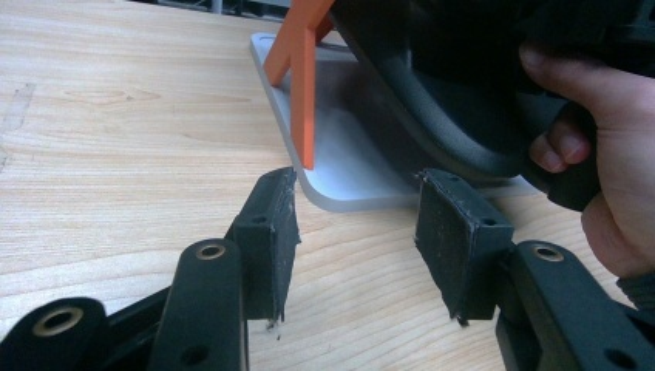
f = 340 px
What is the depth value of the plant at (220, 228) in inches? There isn't a plant in this view.
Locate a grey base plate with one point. (348, 166)
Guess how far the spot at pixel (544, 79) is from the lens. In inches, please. From the viewpoint of this photo, the spot at pixel (544, 79) is 7 inches away.
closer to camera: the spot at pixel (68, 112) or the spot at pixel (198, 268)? Comparing the spot at pixel (68, 112) and the spot at pixel (198, 268), the smaller distance from the camera belongs to the spot at pixel (198, 268).
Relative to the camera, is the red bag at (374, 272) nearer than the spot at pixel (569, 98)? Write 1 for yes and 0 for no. I can't answer that: there isn't a red bag in the photo.
